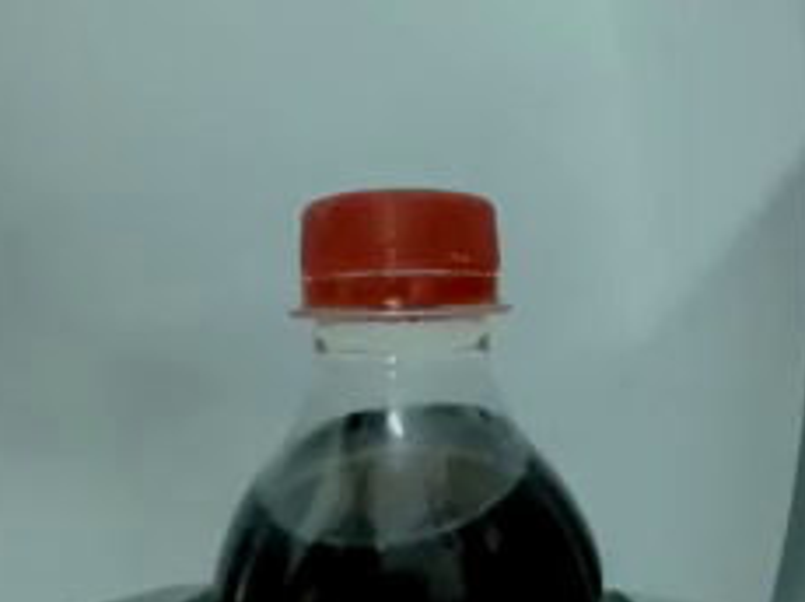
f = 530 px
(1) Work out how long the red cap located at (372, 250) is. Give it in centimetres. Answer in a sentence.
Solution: The length of the red cap located at (372, 250) is about 2.7 centimetres.
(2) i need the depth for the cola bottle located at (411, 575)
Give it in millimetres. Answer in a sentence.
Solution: Looking through the camera, the cola bottle located at (411, 575) is about 59 millimetres away.
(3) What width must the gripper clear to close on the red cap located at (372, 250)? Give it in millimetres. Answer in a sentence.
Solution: The span of the red cap located at (372, 250) from edge to edge is 16 millimetres.
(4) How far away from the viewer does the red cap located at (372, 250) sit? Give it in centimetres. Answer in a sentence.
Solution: The z-distance from the camera to the red cap located at (372, 250) is 6.6 centimetres.
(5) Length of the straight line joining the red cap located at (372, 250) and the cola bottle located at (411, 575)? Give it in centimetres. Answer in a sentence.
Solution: The distance of the red cap located at (372, 250) from the cola bottle located at (411, 575) is about 4.0 centimetres.
